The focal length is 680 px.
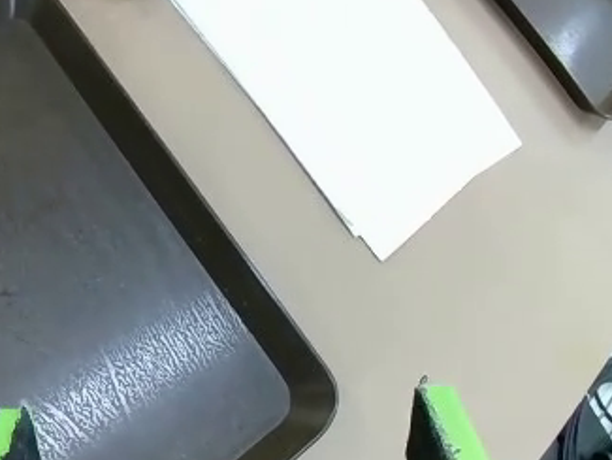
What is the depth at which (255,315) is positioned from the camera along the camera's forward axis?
1.469 feet

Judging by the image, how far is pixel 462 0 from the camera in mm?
684

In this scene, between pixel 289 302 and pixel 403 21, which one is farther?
pixel 403 21

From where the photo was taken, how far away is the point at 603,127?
0.720 metres

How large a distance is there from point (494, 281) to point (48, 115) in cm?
38.2

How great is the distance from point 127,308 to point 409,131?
293 mm

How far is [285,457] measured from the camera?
0.413m

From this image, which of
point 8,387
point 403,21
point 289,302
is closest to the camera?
point 8,387

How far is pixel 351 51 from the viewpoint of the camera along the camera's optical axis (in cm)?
58.6

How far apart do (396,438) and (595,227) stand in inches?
12.80

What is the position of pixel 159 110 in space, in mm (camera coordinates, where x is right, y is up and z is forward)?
(-107, 88, 485)

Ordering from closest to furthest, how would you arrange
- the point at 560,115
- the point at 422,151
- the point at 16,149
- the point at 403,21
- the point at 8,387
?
the point at 8,387
the point at 16,149
the point at 422,151
the point at 403,21
the point at 560,115

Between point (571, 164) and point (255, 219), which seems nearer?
point (255, 219)

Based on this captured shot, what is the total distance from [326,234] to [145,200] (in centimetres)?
13.9

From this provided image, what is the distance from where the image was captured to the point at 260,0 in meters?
0.563

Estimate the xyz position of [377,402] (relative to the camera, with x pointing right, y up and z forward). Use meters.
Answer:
(0.054, -0.124, 0.483)

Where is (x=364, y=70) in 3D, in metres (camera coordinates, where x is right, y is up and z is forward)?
(0.053, 0.138, 0.586)

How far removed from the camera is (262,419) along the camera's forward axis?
0.435 m

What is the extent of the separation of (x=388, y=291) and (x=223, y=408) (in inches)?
6.39

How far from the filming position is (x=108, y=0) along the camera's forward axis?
0.498 meters

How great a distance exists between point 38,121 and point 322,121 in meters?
0.225

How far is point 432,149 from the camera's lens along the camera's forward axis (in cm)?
58.8

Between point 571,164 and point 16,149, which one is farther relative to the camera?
point 571,164
